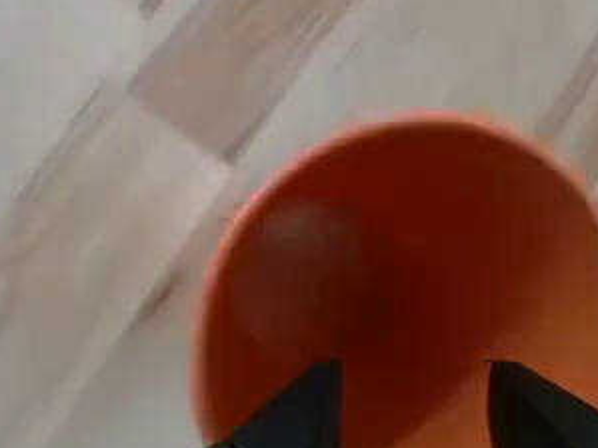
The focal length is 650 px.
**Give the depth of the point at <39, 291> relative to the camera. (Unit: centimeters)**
That's 19.0 centimeters.

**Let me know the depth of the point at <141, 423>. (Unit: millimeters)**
Maybe 195 millimeters.

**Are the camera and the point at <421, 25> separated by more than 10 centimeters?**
Yes.

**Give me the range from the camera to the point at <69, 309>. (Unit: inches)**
Somewhere near 7.5 inches.

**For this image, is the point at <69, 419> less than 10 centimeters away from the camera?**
No.

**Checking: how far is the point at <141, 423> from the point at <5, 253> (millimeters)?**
Around 62 millimeters.

